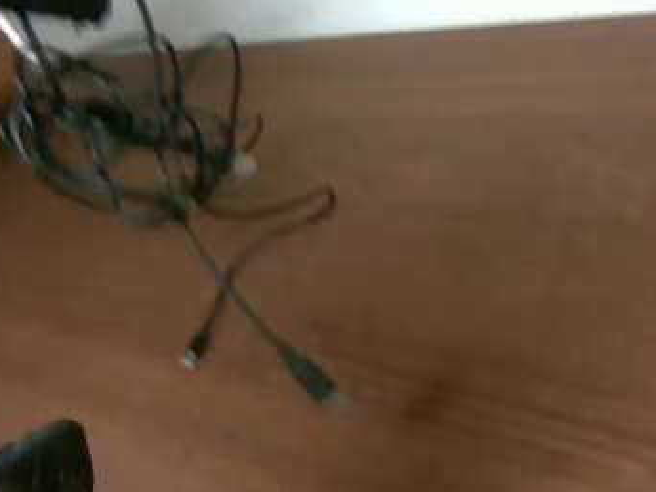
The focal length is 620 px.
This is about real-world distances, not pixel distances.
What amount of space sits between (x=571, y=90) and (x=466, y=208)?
0.15 meters

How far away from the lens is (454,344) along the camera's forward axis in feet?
1.20

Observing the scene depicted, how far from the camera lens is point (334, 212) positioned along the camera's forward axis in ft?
1.62

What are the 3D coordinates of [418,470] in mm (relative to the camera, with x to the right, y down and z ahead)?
(48, 117, 321)

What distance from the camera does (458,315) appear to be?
0.38m

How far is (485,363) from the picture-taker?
0.35 meters

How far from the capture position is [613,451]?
0.946 ft

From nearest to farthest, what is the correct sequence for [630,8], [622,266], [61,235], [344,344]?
1. [622,266]
2. [344,344]
3. [630,8]
4. [61,235]

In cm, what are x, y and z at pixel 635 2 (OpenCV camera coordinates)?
(27.8, -22.0, 52.5)

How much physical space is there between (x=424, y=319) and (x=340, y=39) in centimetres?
43.3

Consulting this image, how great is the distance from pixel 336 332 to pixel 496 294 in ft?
0.35

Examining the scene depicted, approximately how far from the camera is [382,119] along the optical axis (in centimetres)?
56.3

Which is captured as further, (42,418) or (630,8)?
(630,8)

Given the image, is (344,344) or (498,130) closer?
(344,344)

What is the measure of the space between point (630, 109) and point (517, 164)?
98 mm

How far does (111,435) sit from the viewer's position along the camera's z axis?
419mm

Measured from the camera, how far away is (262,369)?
41.0 centimetres

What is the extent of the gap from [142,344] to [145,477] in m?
0.11

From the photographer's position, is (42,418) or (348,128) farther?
(348,128)

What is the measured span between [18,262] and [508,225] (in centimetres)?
46.2

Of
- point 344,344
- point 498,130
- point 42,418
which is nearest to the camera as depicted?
point 344,344

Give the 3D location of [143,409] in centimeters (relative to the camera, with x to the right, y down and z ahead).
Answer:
(-12.0, 10.7, 42.5)

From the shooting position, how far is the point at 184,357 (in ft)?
1.46
